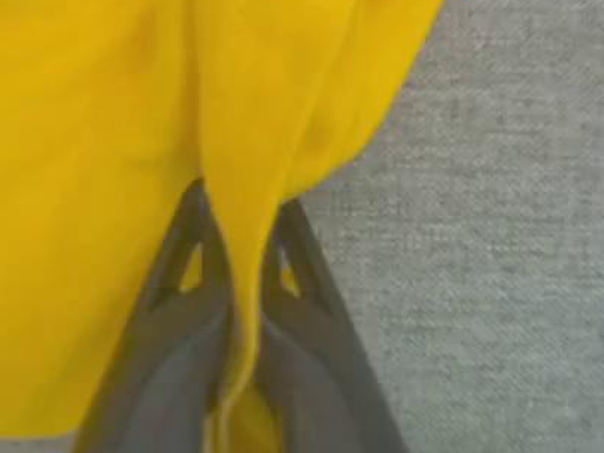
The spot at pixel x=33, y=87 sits 10.7 cm from the camera.
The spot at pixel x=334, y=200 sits 11.1 cm from the camera.
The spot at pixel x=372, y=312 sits 11.4 cm from the camera.
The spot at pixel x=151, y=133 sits 10.7 cm from the camera.
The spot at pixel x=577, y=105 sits 11.0 cm from the camera.
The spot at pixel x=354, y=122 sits 10.1 cm from the camera.
